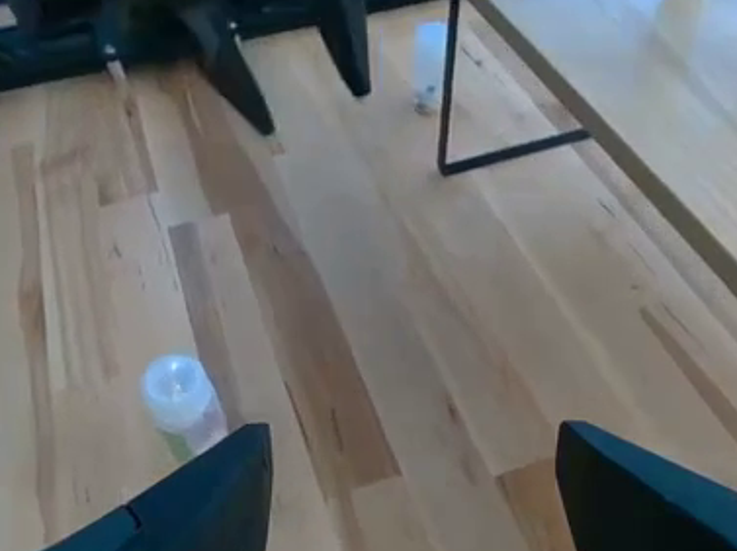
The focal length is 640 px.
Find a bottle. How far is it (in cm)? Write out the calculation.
Location: (176, 387)
Edge pixels: (152, 419), (213, 388)
Size in the image = √((213 − 152)² + (419 − 388)²) = 68 px
Actual size ≈ 3.3 cm
Distance from the camera = focal length × actual size / size in the image = 640 × 3.3 / 68 = 31.1 cm
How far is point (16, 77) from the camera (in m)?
0.553
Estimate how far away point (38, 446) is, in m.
0.355
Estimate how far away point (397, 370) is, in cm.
37.9
